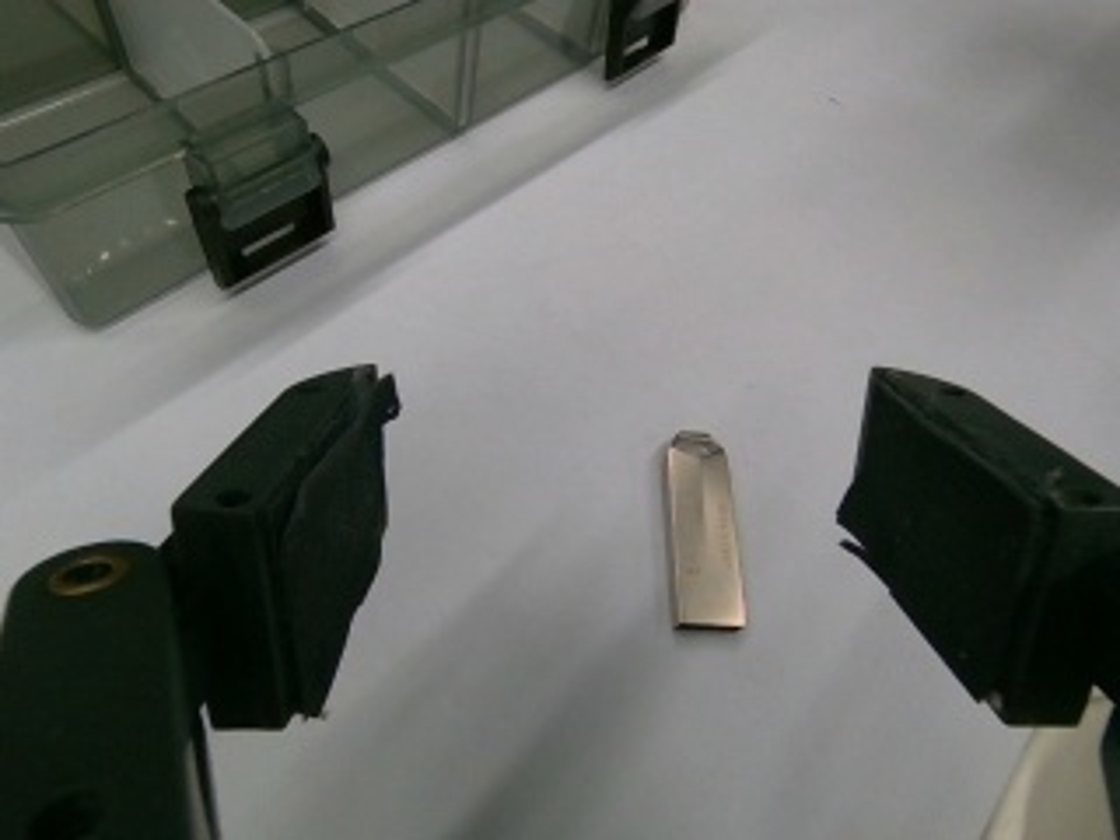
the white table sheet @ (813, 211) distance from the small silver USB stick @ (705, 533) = 4.0 inches
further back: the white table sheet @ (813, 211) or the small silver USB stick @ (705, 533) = the white table sheet
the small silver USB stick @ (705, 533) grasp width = 0.5 inches
